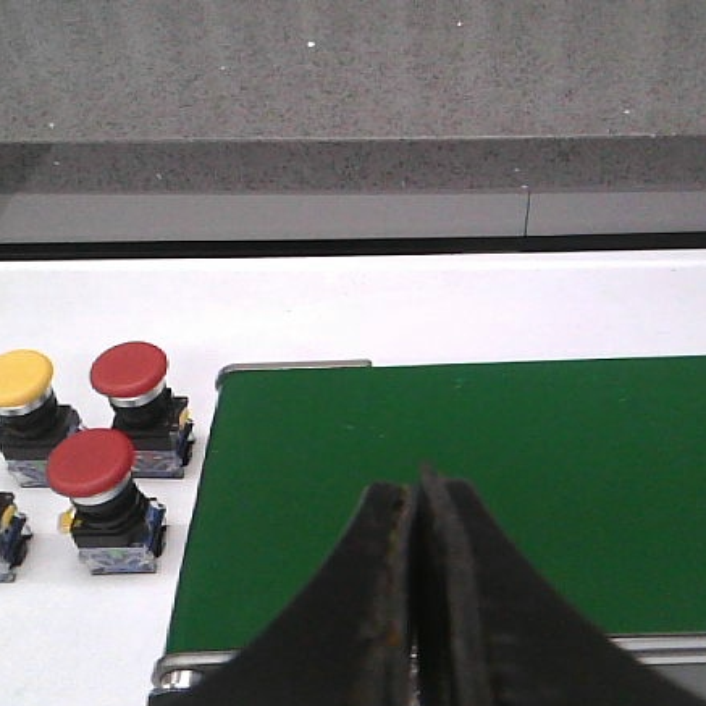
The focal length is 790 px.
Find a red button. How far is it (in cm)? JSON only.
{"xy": [91, 461], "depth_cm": 35.5}
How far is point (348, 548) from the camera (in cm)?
9.3
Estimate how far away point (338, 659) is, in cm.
6.7
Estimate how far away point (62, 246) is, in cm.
59.1
